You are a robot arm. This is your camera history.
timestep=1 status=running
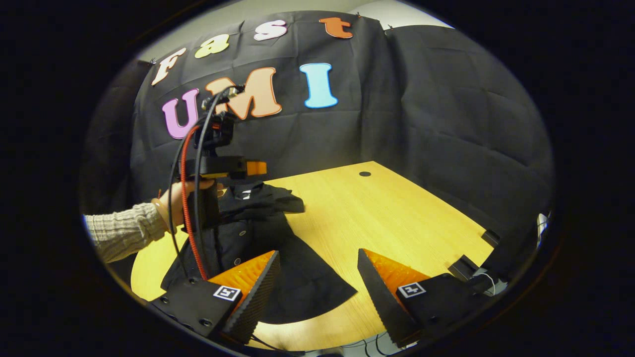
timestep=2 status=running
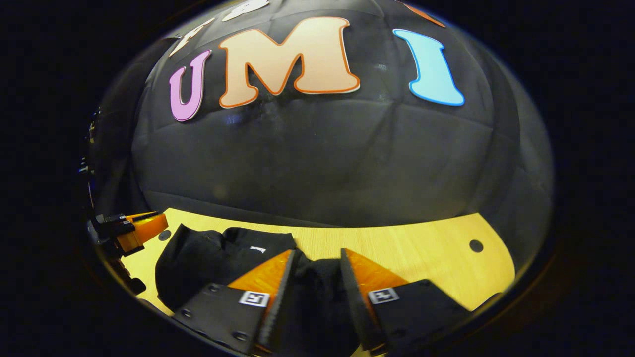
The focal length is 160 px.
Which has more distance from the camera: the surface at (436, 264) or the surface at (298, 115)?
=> the surface at (298, 115)
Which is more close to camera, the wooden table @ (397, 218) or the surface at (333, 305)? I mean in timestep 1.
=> the surface at (333, 305)
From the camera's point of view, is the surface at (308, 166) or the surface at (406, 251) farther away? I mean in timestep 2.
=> the surface at (308, 166)
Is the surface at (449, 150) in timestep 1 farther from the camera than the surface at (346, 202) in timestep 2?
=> yes
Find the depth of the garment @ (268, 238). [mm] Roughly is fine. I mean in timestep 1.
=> 363 millimetres
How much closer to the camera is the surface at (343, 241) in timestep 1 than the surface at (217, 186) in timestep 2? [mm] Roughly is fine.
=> 116 millimetres
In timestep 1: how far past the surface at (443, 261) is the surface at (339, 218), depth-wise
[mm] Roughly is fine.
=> 196 millimetres
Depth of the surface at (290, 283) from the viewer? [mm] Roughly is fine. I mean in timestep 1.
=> 250 millimetres
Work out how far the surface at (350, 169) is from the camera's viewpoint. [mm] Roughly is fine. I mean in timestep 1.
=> 757 millimetres
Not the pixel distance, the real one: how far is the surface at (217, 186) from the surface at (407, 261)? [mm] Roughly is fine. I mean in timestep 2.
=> 560 millimetres
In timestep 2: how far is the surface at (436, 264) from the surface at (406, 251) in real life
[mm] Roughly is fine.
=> 77 millimetres
